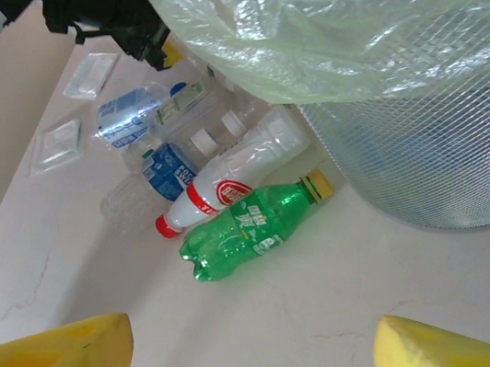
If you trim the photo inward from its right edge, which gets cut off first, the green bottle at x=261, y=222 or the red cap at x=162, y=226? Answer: the green bottle
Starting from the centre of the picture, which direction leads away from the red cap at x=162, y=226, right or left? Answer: right
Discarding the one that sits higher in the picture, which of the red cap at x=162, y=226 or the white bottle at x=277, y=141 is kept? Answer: the red cap
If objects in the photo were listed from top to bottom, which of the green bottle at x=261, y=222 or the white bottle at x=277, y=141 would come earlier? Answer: the white bottle
